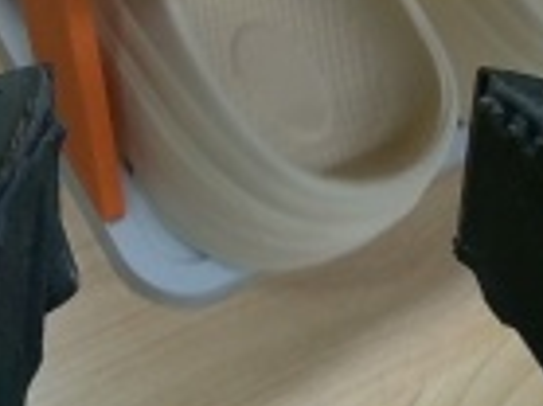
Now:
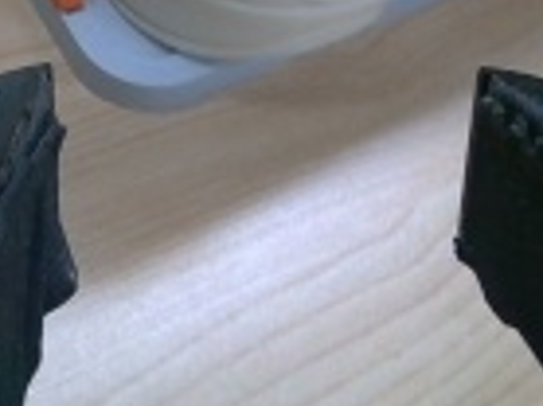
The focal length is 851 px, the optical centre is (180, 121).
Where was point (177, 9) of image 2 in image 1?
[212, 230]
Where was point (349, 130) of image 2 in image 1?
[364, 315]
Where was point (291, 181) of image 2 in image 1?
[311, 370]
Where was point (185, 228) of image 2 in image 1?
out of view
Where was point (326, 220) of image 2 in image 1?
out of view
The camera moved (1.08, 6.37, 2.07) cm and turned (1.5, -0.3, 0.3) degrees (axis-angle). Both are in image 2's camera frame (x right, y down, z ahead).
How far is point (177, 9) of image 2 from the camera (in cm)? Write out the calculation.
In image 1: (212, 230)
Lens distortion: small
With the camera's turn undone = (212, 230) rotated by (-1.5, 0.3, -0.3) degrees = (217, 253)
Parallax in y = 253 − 9 = 244 px
Pixels from centre = 253 − 121 = 132 px
Depth = (focal length × move down − pixels from centre × move ahead) ÷ parallax = (851 × 6.37 − 132 × 2.07) ÷ 244 = (5420.87 − 273.24) ÷ 244 = 5147.63 ÷ 244 = 21.1 cm
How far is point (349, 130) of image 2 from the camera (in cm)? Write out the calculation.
In image 1: (364, 315)
Lens distortion: small
With the camera's turn undone = (364, 315) rotated by (-1.5, 0.3, -0.3) degrees = (371, 338)
Parallax in y = 338 − 130 = 208 px
Pixels from centre = 338 − 121 = 217 px
Depth = (focal length × move down − pixels from centre × move ahead) ÷ parallax = (851 × 6.37 − 217 × 2.07) ÷ 208 = (5420.87 − 449.19) ÷ 208 = 4971.68 ÷ 208 = 23.9 cm
